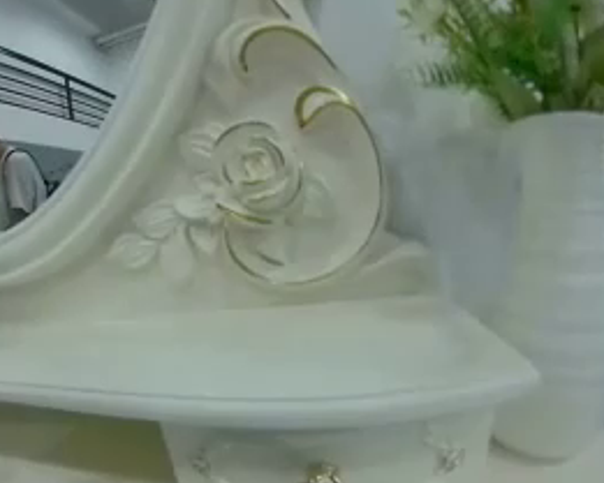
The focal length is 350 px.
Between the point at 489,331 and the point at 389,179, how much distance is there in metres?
0.12

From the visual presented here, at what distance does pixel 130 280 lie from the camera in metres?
0.26

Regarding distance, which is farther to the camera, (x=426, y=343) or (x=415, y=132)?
(x=415, y=132)

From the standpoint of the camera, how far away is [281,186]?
227 mm

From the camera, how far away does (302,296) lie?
0.26 meters

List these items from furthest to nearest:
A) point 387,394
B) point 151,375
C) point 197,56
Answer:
1. point 197,56
2. point 151,375
3. point 387,394

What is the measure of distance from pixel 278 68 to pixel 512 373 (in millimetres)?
226

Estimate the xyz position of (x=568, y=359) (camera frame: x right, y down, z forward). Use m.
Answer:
(0.152, 0.058, 0.169)

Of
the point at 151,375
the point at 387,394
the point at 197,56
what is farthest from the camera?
the point at 197,56

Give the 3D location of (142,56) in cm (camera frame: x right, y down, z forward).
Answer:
(-10.8, -13.7, 22.8)

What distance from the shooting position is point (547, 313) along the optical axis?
0.18 metres

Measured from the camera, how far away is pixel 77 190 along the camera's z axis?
0.24 meters

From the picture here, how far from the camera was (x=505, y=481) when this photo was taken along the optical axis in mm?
164

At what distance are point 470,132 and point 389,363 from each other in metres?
0.19

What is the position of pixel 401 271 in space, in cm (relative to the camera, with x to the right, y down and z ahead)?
(7.2, 2.0, 25.2)

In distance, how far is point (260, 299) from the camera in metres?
0.26

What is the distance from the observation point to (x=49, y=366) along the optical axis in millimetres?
178

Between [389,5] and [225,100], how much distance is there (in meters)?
0.14

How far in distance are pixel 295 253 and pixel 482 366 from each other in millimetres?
147

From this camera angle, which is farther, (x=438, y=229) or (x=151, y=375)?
(x=438, y=229)

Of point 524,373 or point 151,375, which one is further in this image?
point 151,375

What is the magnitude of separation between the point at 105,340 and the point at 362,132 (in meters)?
0.23

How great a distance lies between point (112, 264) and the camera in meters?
0.26
